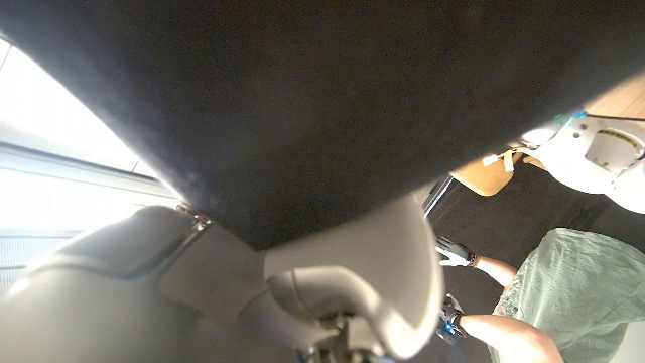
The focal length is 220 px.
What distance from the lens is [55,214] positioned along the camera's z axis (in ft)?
3.929

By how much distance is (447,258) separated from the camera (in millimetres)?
1700

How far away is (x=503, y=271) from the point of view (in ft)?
4.839

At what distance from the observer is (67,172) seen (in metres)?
1.459

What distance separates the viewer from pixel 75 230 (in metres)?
1.212

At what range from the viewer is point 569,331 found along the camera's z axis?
0.915 metres

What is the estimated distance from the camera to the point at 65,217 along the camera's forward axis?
1219 mm

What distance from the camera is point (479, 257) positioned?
1.599 metres
